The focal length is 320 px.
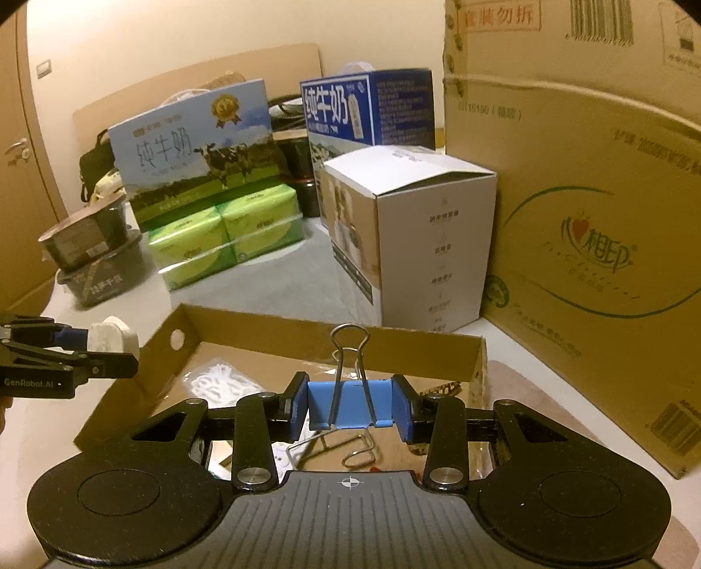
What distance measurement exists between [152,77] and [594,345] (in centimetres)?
180.8

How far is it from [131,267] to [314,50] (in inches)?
62.27

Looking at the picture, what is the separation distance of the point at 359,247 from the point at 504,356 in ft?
0.648

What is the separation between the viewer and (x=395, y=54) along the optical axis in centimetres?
100.8

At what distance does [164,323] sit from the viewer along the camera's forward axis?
330 mm

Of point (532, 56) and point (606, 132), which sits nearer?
point (606, 132)

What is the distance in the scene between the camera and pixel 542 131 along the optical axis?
21.0 centimetres

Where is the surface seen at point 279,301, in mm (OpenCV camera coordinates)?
(-97, -2, 446)

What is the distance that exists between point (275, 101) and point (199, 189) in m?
1.186

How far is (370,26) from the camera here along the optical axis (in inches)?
40.02

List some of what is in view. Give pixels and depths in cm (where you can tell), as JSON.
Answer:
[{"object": "clear bag", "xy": [219, 383]}, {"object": "blue binder clip", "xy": [351, 403], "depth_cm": 12.7}]

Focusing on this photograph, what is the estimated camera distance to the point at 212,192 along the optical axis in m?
0.507

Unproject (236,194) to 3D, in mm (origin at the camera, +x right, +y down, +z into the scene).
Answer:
(-199, -191, 530)

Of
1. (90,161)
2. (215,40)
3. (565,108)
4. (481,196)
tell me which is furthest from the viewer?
(215,40)

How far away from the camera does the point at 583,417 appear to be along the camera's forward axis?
0.251m

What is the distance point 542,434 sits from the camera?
0.233 feet

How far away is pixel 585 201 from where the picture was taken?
0.202m

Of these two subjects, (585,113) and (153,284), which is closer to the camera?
(585,113)
